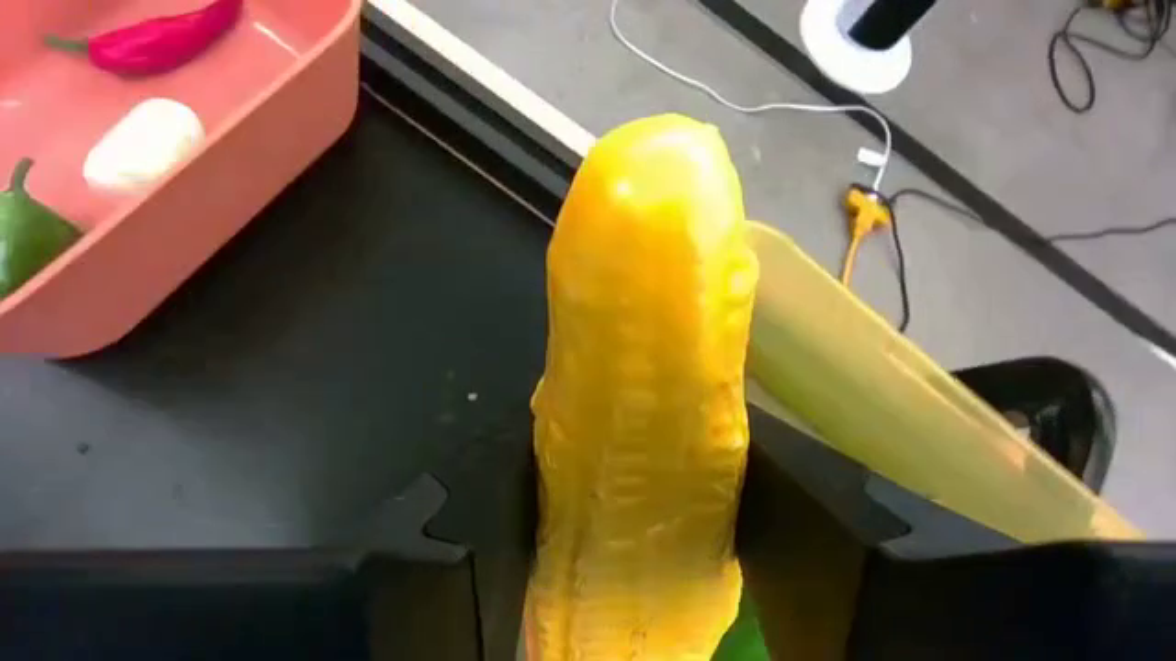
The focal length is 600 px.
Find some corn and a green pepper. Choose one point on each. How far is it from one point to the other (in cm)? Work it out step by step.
Corn: pixel (638, 406), depth ≈ 7.8 cm
Green pepper: pixel (39, 232), depth ≈ 17.1 cm
Offset in the image plane ≈ 16.9 cm
Depth offset = 17.1 − 7.8 = 9.3 cm
Straight-line distance = √(offset in the image plane² + depth offset²) = √(16.9² + 9.3²) = 19.3 cm
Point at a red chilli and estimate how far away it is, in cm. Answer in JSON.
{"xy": [153, 46], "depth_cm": 20.1}
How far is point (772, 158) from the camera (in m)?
1.292
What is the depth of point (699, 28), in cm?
135.5
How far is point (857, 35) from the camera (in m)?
1.382
